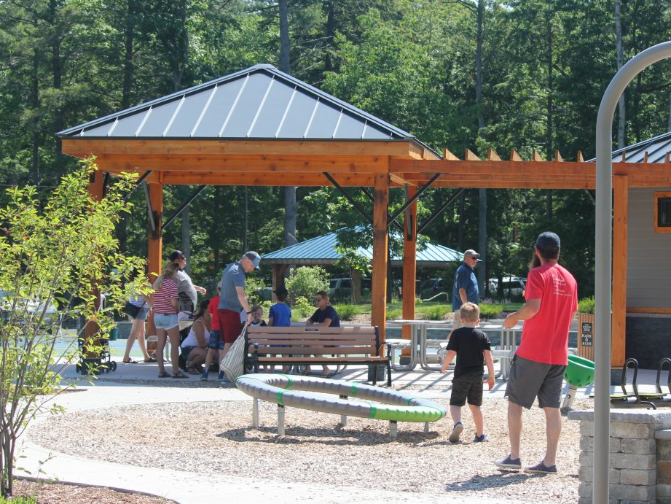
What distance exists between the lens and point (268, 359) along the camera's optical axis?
1320 centimetres

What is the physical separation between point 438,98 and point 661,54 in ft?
124

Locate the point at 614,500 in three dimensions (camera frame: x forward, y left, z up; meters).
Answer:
(6.32, -1.75, -1.56)

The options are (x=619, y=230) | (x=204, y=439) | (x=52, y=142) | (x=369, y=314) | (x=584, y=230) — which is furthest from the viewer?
(x=52, y=142)

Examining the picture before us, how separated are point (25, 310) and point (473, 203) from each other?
44.2 m

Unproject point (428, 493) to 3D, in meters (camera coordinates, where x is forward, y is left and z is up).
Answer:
(7.21, -0.66, -1.72)

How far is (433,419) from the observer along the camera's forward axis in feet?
31.6

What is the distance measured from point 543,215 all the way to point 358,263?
596 inches

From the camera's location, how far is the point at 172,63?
44.7 metres

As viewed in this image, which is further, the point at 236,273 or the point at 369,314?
the point at 369,314

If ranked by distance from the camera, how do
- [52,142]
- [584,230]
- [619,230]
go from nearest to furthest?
[619,230]
[584,230]
[52,142]

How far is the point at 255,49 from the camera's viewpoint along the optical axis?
4809cm

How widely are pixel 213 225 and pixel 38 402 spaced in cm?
4200

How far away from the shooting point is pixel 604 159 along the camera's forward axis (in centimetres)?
550

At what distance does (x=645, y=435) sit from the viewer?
6247 millimetres

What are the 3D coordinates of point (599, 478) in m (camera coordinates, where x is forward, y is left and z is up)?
(5.44, -1.42, -1.22)

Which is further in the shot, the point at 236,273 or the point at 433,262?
the point at 433,262

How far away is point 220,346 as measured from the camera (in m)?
14.7

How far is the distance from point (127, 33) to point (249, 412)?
3583cm

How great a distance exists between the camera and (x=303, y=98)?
16029 mm

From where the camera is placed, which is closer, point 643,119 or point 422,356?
point 422,356

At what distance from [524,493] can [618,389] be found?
6.79 metres

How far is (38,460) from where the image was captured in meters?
8.26
